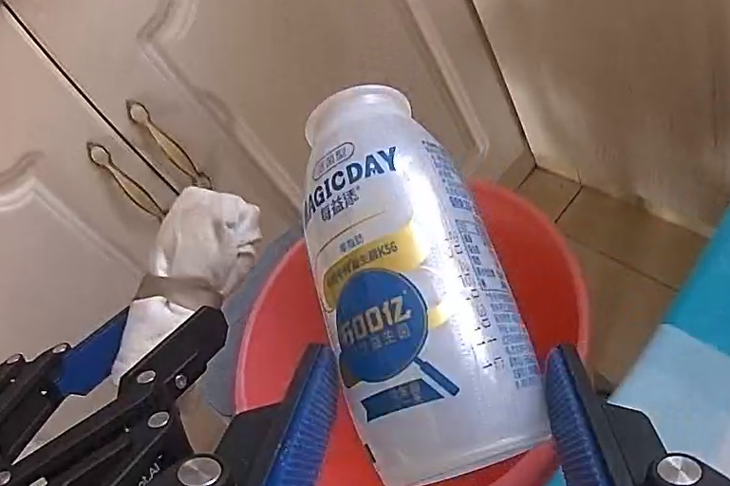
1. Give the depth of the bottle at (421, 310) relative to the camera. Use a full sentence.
The bottle at (421, 310) appears at a camera distance of 4.4 in.
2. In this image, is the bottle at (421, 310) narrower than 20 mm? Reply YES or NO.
NO.
